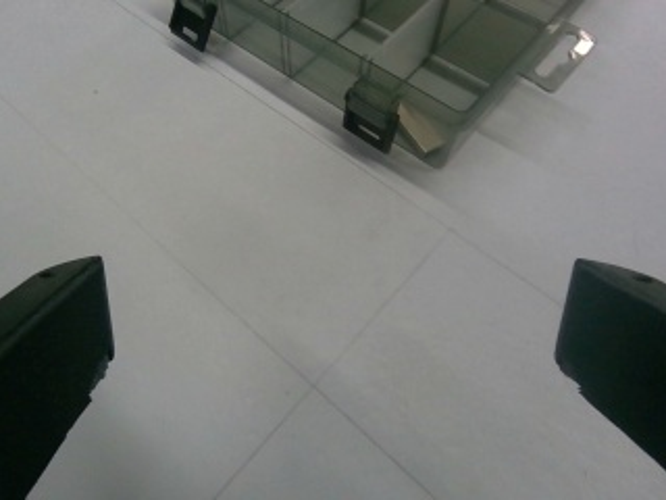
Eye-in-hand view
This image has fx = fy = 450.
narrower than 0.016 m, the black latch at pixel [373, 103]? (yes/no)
No
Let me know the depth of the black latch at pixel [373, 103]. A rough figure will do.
20 cm
